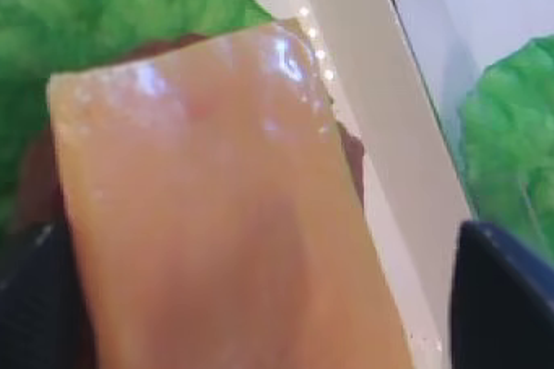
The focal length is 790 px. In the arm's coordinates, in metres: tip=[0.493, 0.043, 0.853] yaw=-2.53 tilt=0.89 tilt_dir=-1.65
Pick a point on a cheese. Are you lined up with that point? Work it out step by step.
Cheese: at (252, 348)
Spot straight below the gripper: (224, 253)
Offset right in the picture: about 0.006 m
Offset up in the picture: about -0.014 m
Picture right, in the arm's axes = (cos(yaw), sin(yaw)) = (cos(-2.53), sin(-2.53)) = (-0.819, -0.574)
Picture up, in the arm's axes = (-sin(yaw), cos(yaw)) = (0.574, -0.819)
Move = offset right * picture right + offset up * picture up = 0.006 * (-0.819, -0.574) + (-0.014) * (0.574, -0.819) = (-0.013, 0.008) m
Target = tip + move = (0.493, 0.043) + (-0.013, 0.008) = (0.480, 0.051) m
Length of the move = sqrt((-0.013)^2 + 0.008^2) = 0.015 m
Lined up (within 0.02 m)? 0.015 < 0.02, so yes
